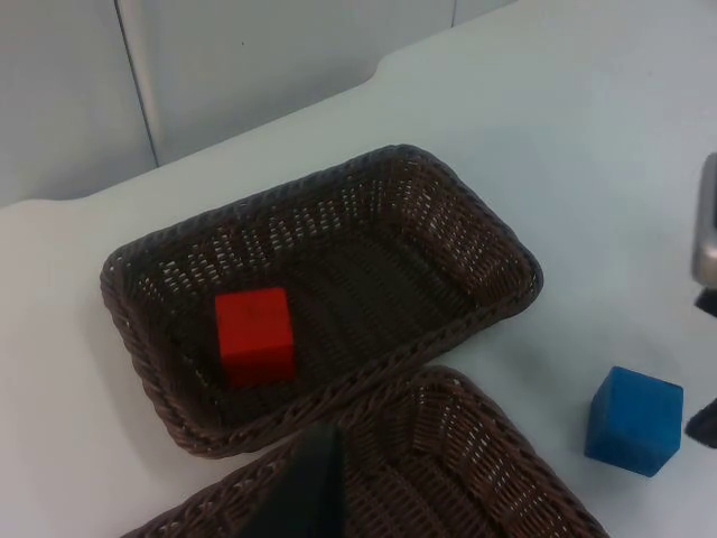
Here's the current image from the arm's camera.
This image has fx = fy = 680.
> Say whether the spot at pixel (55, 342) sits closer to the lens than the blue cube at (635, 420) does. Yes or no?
no
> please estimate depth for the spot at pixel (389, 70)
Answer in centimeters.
approx. 78.2 cm
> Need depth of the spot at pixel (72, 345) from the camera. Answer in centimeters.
approx. 53.4 cm
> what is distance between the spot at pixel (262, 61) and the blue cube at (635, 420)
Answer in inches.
approx. 19.0 in
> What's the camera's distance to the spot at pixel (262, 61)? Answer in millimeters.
approx. 695 mm
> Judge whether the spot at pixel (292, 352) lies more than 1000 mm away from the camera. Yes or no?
no
